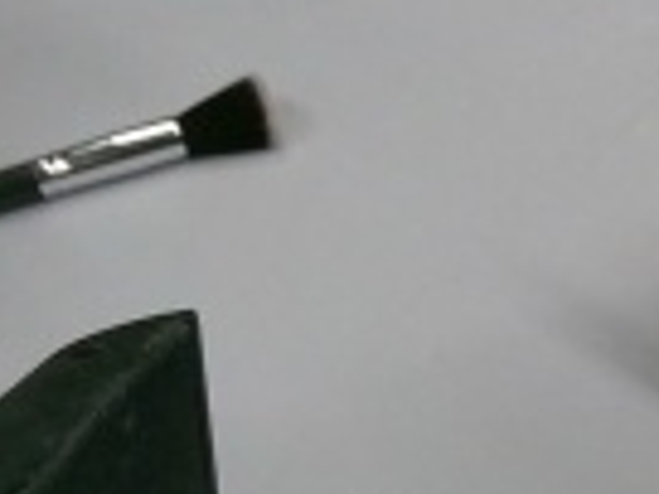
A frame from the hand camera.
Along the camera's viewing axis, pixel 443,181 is 13.2 inches out.
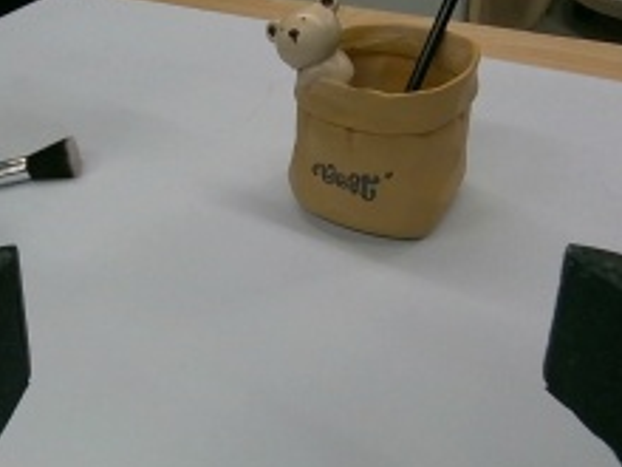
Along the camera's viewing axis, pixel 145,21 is 21.5 inches out.
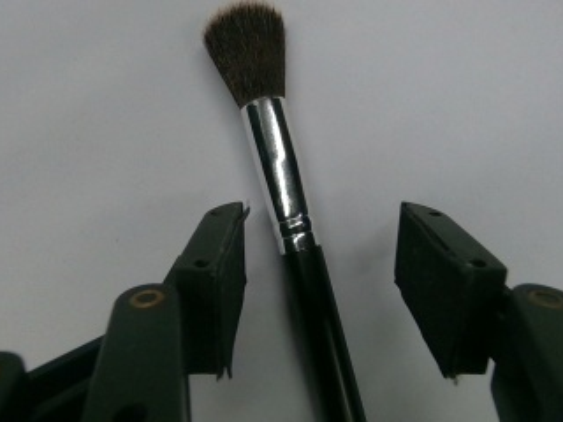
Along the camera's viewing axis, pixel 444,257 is 2.9 inches out.
